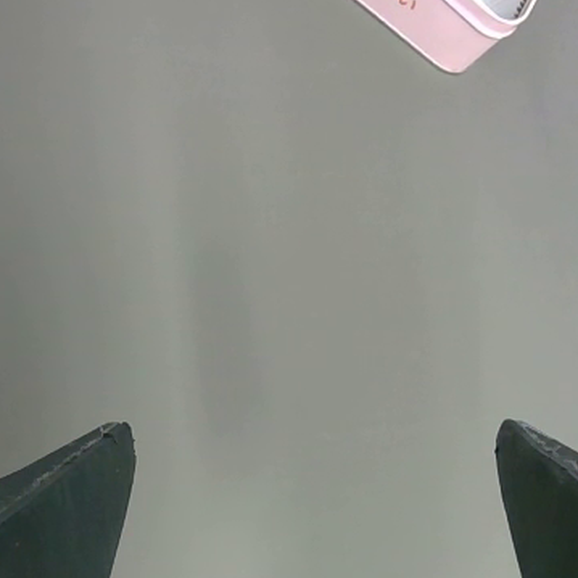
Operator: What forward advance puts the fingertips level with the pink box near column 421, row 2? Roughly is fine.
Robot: 31 cm or so.
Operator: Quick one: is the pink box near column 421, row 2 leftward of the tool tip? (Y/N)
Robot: N
